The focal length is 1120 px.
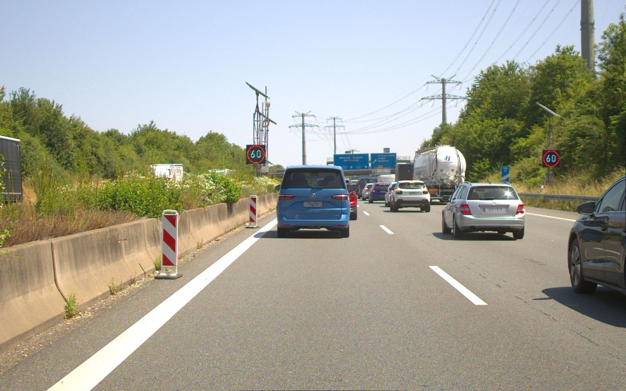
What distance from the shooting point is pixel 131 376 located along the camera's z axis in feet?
28.3

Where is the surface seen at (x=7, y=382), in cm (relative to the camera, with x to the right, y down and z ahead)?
(-224, 139, 822)

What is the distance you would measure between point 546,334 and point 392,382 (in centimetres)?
316

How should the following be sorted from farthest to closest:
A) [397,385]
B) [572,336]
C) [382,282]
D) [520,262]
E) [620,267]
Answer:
[520,262] > [382,282] > [620,267] > [572,336] > [397,385]

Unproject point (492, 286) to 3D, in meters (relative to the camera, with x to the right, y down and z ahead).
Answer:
(2.55, 1.33, 15.66)

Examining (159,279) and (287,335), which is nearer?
(287,335)

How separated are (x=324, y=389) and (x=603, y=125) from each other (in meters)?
63.4

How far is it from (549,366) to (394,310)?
160 inches

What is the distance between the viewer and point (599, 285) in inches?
557

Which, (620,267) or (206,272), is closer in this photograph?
(620,267)

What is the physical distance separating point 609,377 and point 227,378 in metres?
2.95

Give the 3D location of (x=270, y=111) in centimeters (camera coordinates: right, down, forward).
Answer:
(-257, -503, 7061)

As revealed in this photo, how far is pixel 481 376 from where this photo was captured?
8.64 m

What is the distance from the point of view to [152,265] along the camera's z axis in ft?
55.6

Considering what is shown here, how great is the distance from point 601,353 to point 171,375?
379 cm

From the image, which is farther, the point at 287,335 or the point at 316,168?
the point at 316,168

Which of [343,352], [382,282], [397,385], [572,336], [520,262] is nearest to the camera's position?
[397,385]

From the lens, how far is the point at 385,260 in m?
20.6

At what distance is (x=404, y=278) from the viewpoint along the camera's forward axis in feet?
55.7

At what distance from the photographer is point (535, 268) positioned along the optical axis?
61.5 feet

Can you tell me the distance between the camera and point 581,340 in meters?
10.6

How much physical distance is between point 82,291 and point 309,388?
509 centimetres

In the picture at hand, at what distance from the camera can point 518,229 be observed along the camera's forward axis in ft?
91.9
